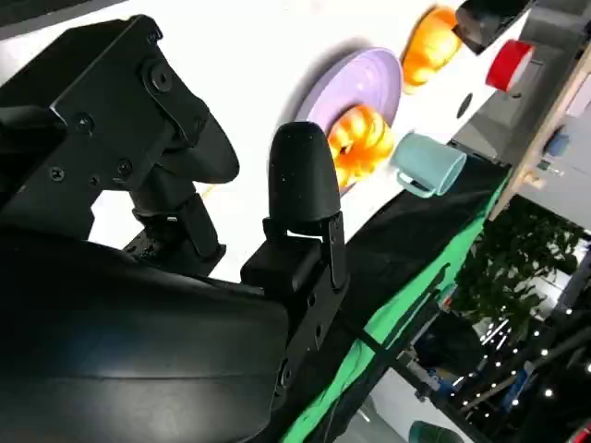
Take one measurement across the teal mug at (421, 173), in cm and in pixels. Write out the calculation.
Real span ≈ 9.2 cm
Opposite edges: (413, 192), (437, 141)
Span in the image = √((437 - 413)² + (192 - 141)²) = 56 px
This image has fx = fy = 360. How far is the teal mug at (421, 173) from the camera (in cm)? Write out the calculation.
Distance = focal length × real span / span in the image = 360 × 9.2 / 56 = 59.1 cm
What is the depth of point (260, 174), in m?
0.365
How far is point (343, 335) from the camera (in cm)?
85.2
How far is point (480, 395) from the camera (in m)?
4.477
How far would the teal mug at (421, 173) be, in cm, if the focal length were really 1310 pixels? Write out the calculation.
Distance = focal length × real span / span in the image = 1310 × 9.2 / 56 = 215.2 cm
